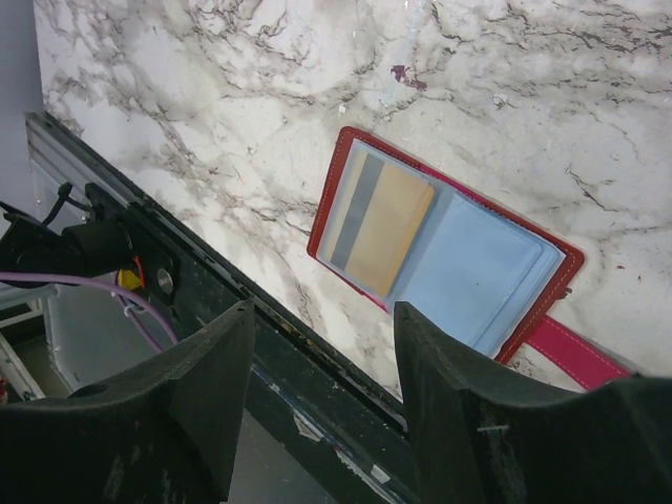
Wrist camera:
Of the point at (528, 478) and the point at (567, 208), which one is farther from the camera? the point at (567, 208)
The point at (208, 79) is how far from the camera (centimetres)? approximately 34.0 cm
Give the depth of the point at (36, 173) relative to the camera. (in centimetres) approximately 64.7 cm
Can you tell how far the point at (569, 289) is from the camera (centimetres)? approximately 21.4 cm
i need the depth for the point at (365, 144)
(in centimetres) approximately 25.6 cm
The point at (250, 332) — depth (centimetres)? approximately 13.6 cm
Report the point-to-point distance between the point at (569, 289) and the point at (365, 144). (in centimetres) approximately 14.2 cm
